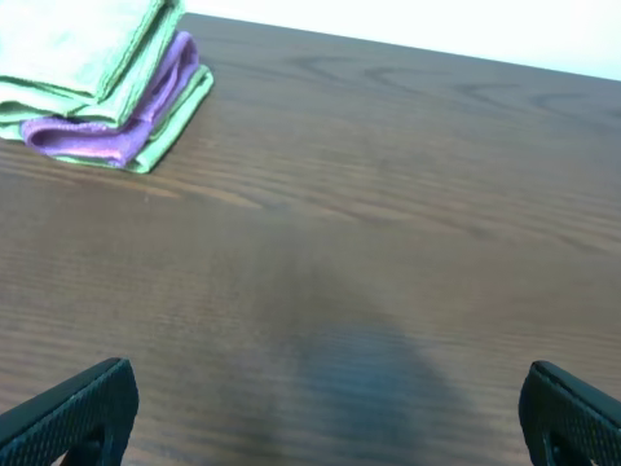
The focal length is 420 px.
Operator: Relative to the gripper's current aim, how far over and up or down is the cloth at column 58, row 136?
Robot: 18.8 cm to the left, 0.4 cm up.
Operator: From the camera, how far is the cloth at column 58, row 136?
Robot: About 29.4 cm.
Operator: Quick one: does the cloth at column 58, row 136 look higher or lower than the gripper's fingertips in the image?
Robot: Higher.
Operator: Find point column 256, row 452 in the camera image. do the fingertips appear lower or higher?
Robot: Higher.
